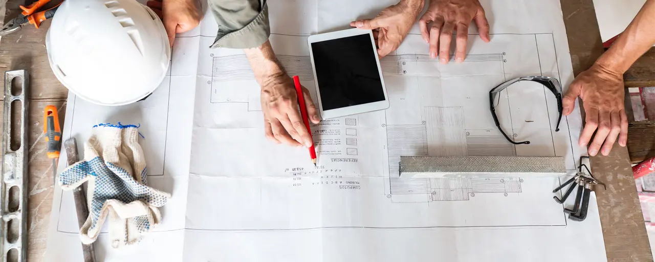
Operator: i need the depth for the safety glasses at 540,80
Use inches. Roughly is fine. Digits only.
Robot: 37
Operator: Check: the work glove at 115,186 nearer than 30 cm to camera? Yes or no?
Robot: No.
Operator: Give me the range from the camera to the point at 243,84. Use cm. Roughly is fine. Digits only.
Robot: 93
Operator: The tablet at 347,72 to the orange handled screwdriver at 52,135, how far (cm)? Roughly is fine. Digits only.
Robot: 64
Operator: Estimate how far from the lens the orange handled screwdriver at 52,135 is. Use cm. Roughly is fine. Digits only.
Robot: 88
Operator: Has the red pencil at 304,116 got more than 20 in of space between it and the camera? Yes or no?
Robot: Yes.
